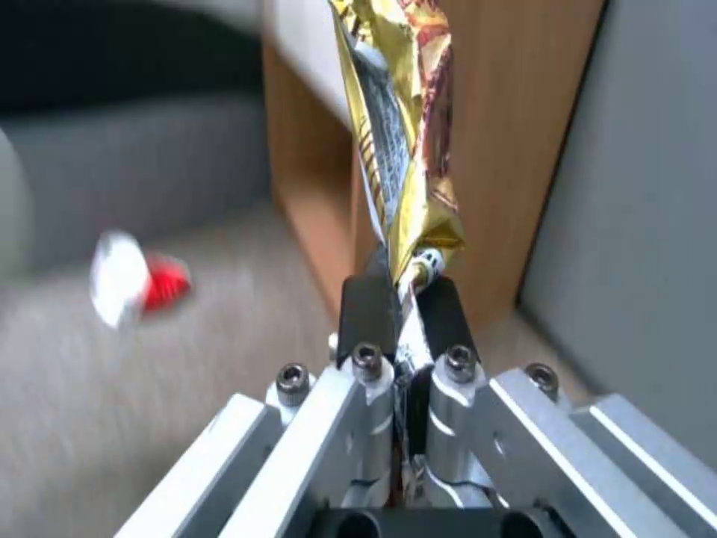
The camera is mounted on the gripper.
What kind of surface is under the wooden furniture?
The furniture stands on a greyish-beige floor that looks like carpet.

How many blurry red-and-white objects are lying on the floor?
There is one red-and-white object on the floor.

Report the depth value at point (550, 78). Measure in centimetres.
Approximately 43.6cm

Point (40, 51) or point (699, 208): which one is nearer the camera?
Point (699, 208)

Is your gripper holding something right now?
Yes, it is.

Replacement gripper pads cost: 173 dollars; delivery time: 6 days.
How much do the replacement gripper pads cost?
The replacement gripper pads cost 173 dollars.

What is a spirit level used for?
A spirit level is used to check whether a surface is perfectly horizontal or vertical.

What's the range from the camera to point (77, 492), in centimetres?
Approximately 42.1cm

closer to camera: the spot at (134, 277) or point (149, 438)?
Point (149, 438)

